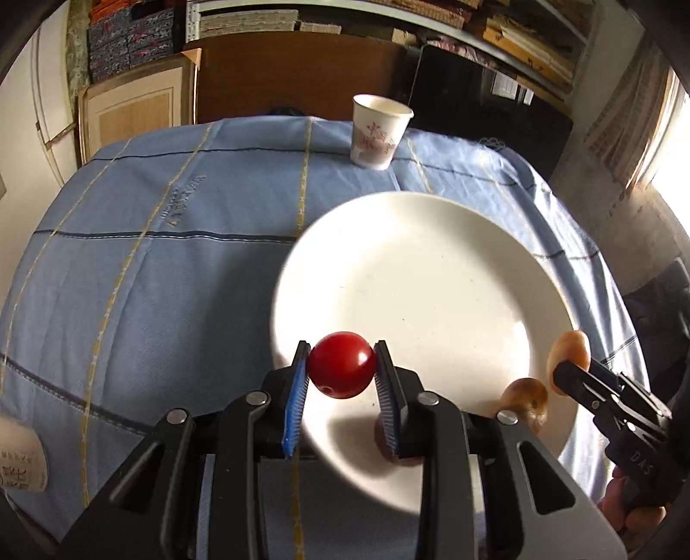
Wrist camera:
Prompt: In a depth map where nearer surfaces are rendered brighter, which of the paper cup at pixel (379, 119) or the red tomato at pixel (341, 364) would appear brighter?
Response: The red tomato.

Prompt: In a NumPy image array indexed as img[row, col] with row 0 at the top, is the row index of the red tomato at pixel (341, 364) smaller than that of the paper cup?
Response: No.

